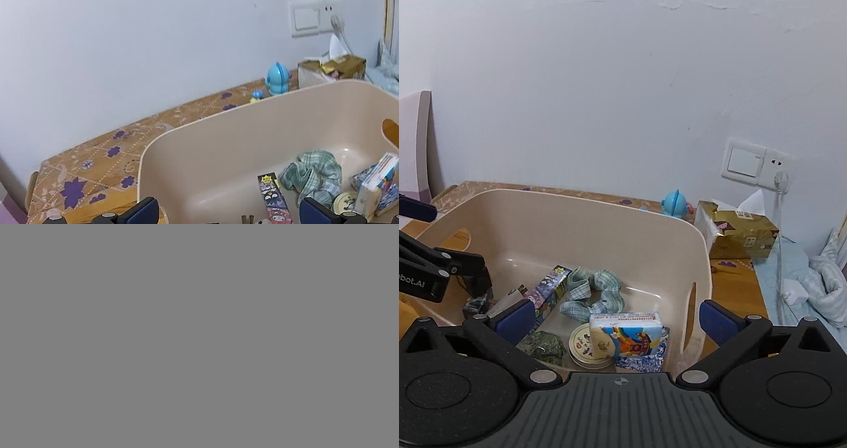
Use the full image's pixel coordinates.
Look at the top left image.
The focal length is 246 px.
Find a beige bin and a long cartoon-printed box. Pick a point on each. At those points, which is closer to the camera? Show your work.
Beige bin: at (295, 111), depth ≈ 29.9 cm
Long cartoon-printed box: at (277, 212), depth ≈ 26.9 cm
Depths: 26.9 < 29.9
Answer: long cartoon-printed box
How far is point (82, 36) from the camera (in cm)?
37.8
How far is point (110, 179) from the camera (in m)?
0.391
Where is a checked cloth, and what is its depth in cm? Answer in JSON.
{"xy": [312, 172], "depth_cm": 27.9}
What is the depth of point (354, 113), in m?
0.312
